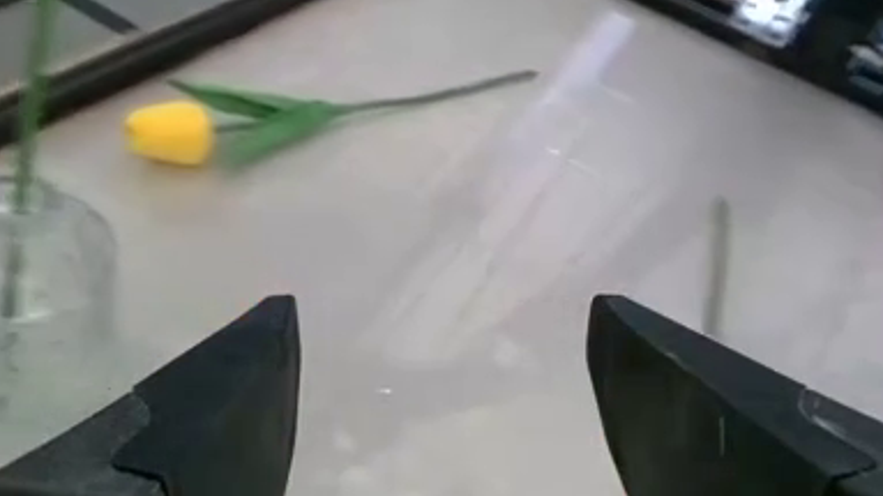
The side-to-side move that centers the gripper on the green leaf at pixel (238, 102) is 9.4 cm to the left.
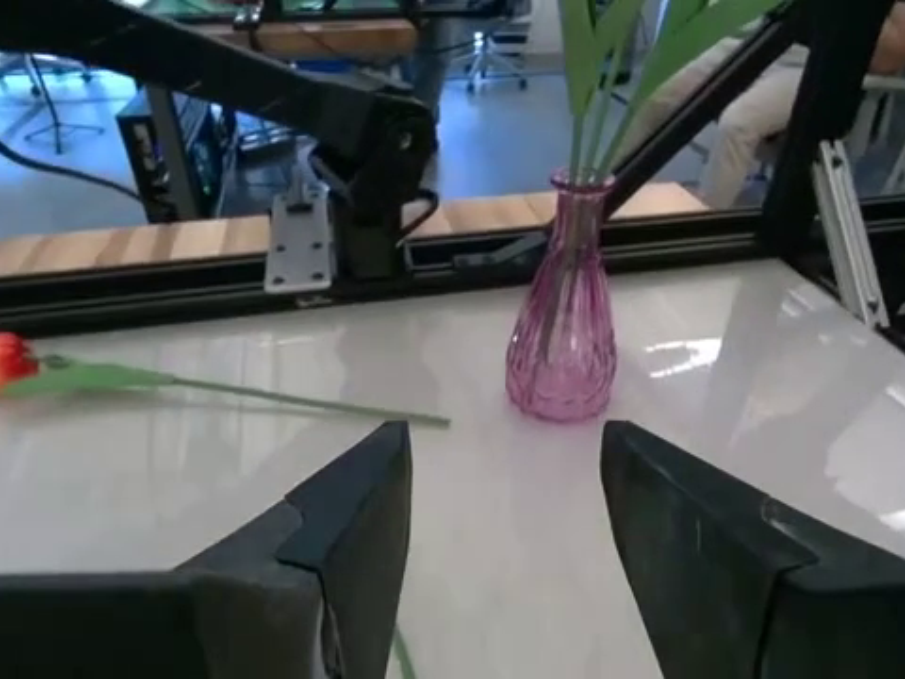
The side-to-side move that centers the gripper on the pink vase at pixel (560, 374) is 5.2 cm to the right.
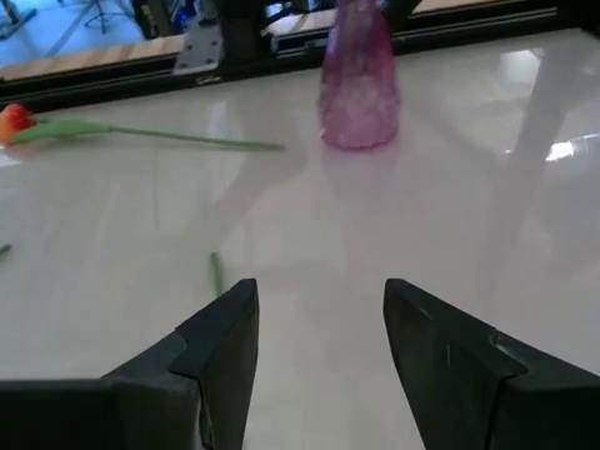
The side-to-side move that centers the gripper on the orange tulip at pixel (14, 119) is 28.6 cm to the left.
